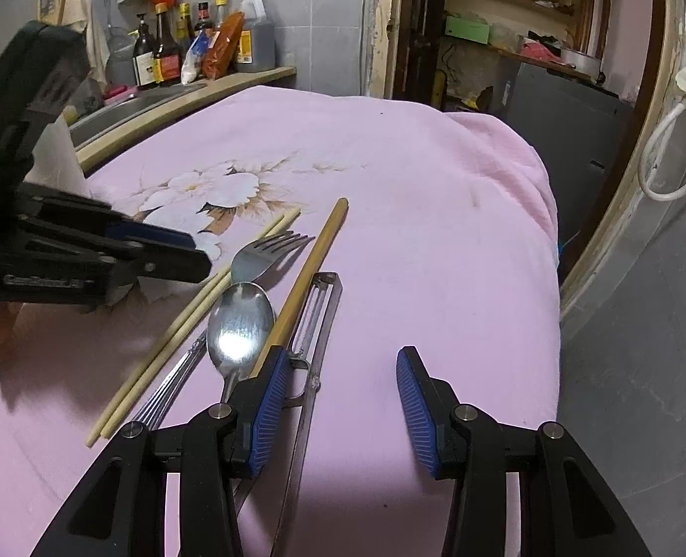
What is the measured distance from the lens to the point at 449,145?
11.06 inches

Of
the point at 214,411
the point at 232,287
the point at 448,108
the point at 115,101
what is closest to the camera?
the point at 214,411

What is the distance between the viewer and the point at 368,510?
0.292 ft

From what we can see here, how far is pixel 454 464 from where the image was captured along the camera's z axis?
61mm

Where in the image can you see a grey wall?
(664, 341)

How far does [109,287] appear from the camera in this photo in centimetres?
9.4

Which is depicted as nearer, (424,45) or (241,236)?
(241,236)

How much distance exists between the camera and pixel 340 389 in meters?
0.125

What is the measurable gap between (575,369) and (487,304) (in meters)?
0.931

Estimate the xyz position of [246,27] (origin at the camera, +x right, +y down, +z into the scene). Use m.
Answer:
(-0.237, -0.622, 0.537)

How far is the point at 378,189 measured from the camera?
0.233m

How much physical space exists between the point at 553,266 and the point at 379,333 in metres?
0.145

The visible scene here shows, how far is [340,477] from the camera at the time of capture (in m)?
0.099

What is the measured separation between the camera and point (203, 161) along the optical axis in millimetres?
265

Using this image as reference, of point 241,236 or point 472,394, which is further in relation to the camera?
point 241,236

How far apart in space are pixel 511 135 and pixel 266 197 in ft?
0.898

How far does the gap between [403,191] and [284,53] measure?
0.712 m

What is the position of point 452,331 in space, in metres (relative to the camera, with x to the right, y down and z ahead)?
(0.054, 0.026, 0.144)
